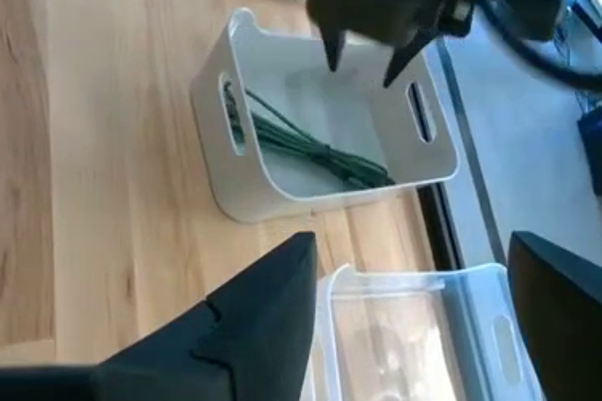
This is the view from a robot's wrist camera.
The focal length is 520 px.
How far from the tips of my gripper is the white bin located at (359, 116)? Give it in mm. No need to be exact. Roughly 397 millimeters.
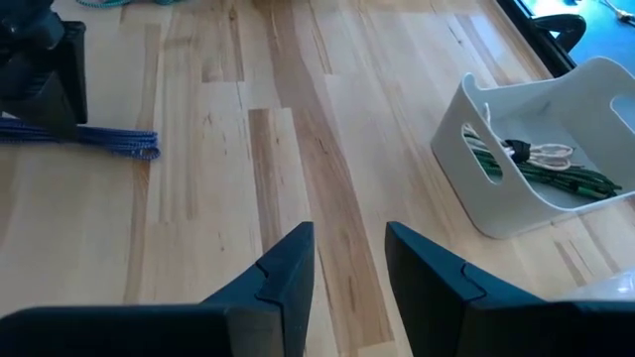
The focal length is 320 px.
How far from the tips of my gripper is the white bin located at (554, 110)? Give it in mm. No need to be exact. Roughly 383 millimeters.
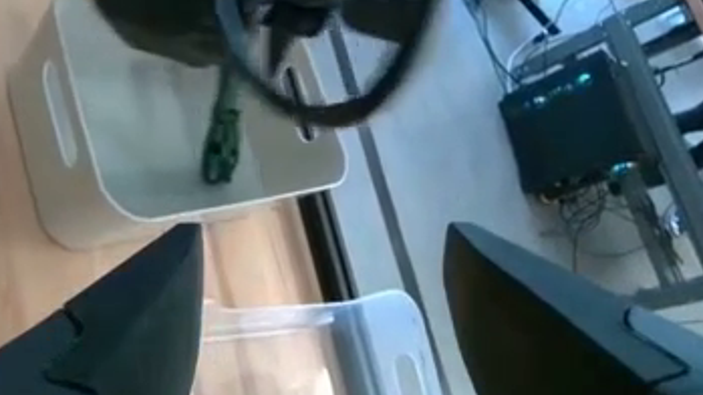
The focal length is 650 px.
How far from the tips of my gripper is the white bin located at (109, 103)? Give it in mm. No need to be exact. Roughly 349 millimeters.
